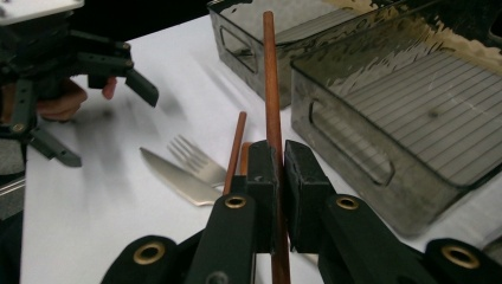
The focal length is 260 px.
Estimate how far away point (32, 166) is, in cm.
28.0
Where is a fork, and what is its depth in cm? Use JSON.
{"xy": [201, 166], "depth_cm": 25.1}
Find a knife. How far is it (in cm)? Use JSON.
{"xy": [192, 188], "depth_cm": 23.2}
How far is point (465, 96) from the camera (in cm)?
27.5
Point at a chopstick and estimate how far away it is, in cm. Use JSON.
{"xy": [240, 121], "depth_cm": 26.5}
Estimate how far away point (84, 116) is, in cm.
32.5
